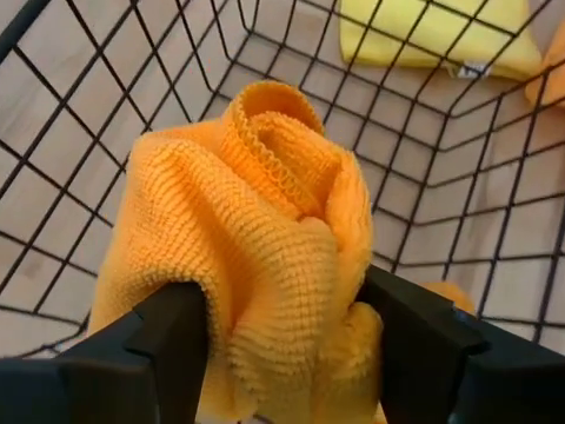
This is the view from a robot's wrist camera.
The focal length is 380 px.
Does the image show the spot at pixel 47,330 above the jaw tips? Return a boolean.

false

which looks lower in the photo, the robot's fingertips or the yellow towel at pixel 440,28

the robot's fingertips

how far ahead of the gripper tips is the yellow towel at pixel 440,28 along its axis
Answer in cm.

20.4cm

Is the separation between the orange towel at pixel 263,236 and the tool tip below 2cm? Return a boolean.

false

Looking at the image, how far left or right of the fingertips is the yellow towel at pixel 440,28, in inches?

5.2in right

